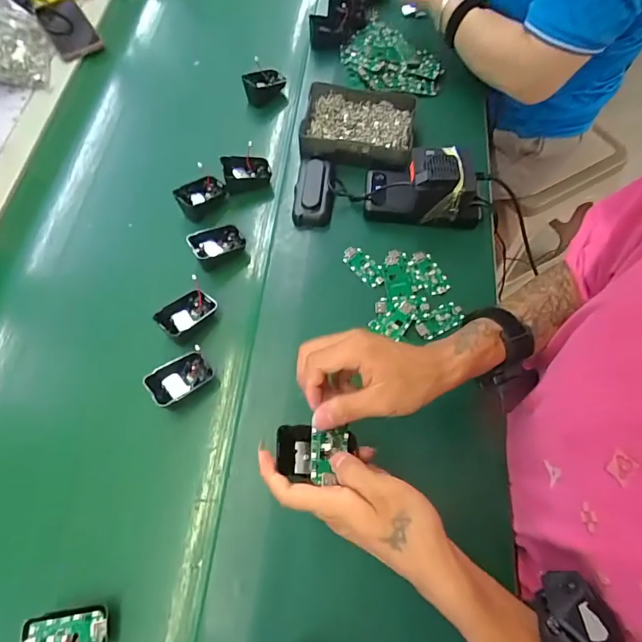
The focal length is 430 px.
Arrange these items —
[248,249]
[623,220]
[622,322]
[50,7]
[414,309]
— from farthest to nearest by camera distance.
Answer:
[50,7]
[248,249]
[414,309]
[623,220]
[622,322]

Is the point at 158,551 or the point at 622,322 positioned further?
the point at 158,551

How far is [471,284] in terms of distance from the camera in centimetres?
60.8

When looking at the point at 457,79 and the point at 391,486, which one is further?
the point at 457,79

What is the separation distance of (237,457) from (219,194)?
357 millimetres

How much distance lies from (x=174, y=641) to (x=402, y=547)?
25.7 centimetres

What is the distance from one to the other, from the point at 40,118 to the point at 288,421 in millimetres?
678

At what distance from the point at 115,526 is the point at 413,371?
58.0 centimetres

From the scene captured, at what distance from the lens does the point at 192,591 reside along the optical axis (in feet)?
1.368

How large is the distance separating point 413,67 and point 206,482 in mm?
701

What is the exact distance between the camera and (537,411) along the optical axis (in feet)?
1.263

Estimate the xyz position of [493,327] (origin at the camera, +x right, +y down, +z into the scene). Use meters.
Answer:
(0.160, 0.006, 0.397)

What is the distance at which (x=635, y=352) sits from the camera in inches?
11.14

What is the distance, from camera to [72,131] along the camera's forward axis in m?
0.842

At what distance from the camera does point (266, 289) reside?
531mm

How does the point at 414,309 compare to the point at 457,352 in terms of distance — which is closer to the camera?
the point at 457,352

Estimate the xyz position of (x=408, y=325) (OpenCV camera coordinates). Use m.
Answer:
(0.105, 0.005, 0.519)

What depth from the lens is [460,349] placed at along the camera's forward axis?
0.376 meters

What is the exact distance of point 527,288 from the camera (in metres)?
0.433

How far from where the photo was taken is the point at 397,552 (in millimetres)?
296

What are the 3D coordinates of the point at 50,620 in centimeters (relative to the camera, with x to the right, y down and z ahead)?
(-24.5, 27.1, 38.8)

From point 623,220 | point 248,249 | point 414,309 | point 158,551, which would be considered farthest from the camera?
point 158,551

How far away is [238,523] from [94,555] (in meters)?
0.342
